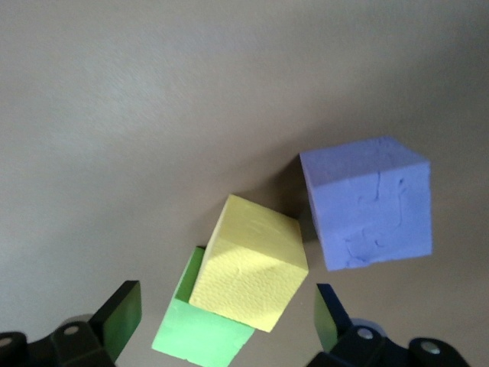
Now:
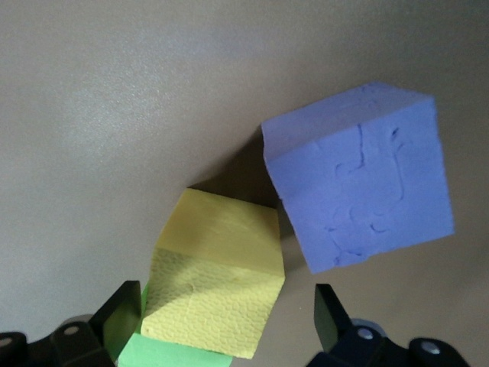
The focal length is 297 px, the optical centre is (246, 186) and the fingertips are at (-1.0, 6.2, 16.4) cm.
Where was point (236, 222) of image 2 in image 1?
[271, 226]
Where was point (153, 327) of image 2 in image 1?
[200, 298]
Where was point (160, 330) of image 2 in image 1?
[205, 301]
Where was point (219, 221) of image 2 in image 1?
[259, 224]
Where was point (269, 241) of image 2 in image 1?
[295, 244]
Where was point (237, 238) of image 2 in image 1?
[273, 239]
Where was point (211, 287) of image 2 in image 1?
[253, 272]
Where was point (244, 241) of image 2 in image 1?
[279, 241]
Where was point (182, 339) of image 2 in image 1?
[220, 310]
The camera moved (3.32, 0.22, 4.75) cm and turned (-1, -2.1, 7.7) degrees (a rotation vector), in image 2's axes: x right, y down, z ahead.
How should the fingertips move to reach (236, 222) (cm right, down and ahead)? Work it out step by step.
In image 1: (271, 226)
Lens distortion: small
Without the rotation = (271, 226) rotated by (1, 2.1, -7.7) degrees = (287, 216)
Parallax in x = 287 - 236 = 51 px
Pixels from centre = 287 - 246 = 41 px
Depth = (focal length × move right - pixels from centre × move ahead) / parallax = (297 × 3.32 - 41 × 4.75) / 51 = (986.04 - 194.75) / 51 = 791.29 / 51 = 15.5 cm
Right of the camera = (x - centre x) × depth / focal length = (236 - 246) × 15.5 / 297 = -0.5 cm
Down from the camera = (y - centre y) × depth / focal length = (222 - 186) × 15.5 / 297 = 1.9 cm
Offset = (right, down, depth) - fingertips = (-0.5, 1.9, 15.5) - (-1.0, 6.2, 16.4) = (0.5, -4.3, -0.9) cm
Would the fingertips close on that exact spot? no
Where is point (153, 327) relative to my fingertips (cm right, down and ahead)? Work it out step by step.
In image 1: (200, 298)
Lens distortion: small
Without the rotation = (200, 298) rotated by (1, 2.1, -7.7) degrees = (226, 296)
Parallax in x = 226 - 153 = 73 px
Pixels from centre = 226 - 246 = -20 px
Depth = (focal length × move right - pixels from centre × move ahead) / parallax = (297 × 3.32 - (-20) × 4.75) / 73 = (986.04 - (-95)) / 73 = 1081.04 / 73 = 14.8 cm
Right of the camera = (x - centre x) × depth / focal length = (153 - 246) × 14.8 / 297 = -4.6 cm
Down from the camera = (y - centre y) × depth / focal length = (327 - 186) × 14.8 / 297 = 7.0 cm
Offset = (right, down, depth) - fingertips = (-4.6, 7.0, 14.8) - (-1.0, 6.2, 16.4) = (-3.6, 0.8, -1.6) cm
Would the fingertips close on that exact spot? maybe
